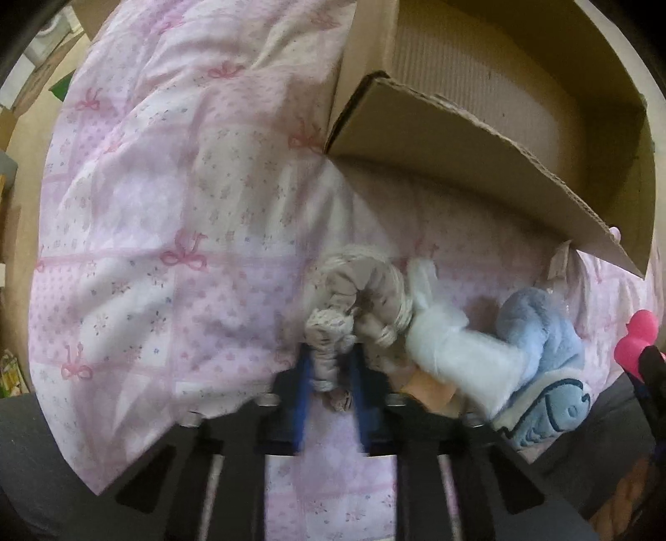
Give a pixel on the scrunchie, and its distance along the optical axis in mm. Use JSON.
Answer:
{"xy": [354, 300], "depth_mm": 108}

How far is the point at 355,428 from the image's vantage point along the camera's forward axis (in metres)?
0.118

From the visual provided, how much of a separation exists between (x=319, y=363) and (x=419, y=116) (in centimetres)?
9.9

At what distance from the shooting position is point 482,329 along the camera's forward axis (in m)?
0.140

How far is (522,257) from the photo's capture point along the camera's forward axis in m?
0.148

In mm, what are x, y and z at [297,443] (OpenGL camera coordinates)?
(-10, -49, -67)

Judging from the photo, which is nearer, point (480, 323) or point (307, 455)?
point (307, 455)

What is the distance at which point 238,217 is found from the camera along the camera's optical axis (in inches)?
4.40

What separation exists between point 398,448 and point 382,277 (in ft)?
0.222

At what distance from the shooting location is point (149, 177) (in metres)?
0.102

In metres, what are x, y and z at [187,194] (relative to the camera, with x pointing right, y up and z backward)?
(-0.071, 0.044, -0.108)

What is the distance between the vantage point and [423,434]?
0.062m

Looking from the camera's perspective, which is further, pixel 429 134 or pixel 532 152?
pixel 532 152

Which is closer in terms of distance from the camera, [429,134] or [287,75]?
[429,134]

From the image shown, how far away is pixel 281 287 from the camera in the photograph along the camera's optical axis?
116 millimetres

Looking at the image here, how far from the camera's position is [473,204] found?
0.139 m

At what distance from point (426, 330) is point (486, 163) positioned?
0.070m

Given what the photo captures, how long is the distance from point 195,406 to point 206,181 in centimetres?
11.1
